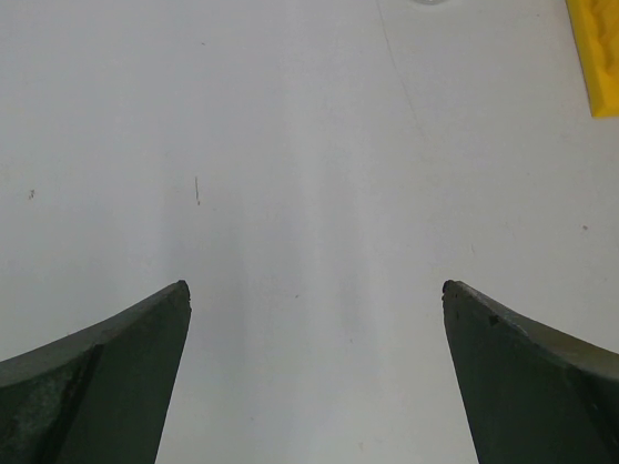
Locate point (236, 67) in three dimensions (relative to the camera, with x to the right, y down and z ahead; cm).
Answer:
(-6.6, -15.1, 40.2)

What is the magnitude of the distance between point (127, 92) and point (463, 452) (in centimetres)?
41.2

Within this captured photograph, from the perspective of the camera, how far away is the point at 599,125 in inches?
15.43

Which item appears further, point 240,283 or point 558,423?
point 240,283

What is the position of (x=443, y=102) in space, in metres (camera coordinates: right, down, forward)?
(0.122, -0.118, 0.396)

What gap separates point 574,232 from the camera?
1.200ft

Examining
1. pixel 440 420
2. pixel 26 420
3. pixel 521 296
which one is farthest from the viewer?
pixel 521 296

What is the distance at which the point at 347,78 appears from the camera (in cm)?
40.0

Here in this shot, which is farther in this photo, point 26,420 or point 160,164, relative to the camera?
point 160,164

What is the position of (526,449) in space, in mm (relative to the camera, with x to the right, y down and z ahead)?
(45, 45, 87)

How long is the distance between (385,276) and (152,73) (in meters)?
0.28

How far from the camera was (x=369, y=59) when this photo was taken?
1.332ft

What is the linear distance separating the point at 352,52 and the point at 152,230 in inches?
9.52

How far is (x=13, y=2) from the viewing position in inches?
16.46

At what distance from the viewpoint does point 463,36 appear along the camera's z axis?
1.359 ft

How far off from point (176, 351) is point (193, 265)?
22.3 cm

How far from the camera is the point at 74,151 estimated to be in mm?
379

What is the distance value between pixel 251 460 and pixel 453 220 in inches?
9.84

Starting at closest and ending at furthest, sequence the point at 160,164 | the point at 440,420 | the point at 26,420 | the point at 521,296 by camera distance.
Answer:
the point at 26,420 → the point at 440,420 → the point at 521,296 → the point at 160,164

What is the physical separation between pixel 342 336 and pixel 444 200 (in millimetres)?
146

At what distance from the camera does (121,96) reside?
39.3 cm

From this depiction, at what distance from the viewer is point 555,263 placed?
0.36 meters

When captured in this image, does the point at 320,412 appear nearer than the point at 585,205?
Yes
